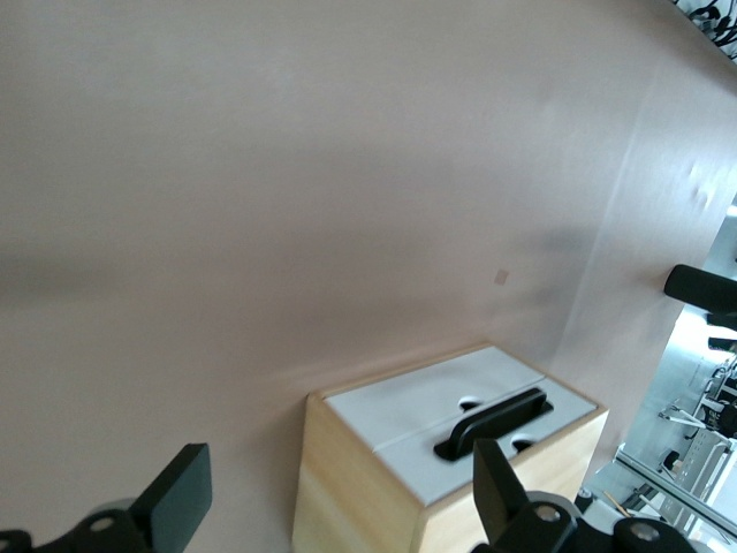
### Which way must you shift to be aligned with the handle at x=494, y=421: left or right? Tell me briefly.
Easy: right.

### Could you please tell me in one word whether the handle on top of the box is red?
Black

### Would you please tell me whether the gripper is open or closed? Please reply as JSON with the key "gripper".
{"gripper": "open"}

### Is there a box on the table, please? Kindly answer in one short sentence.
Yes, there is a box on the table.

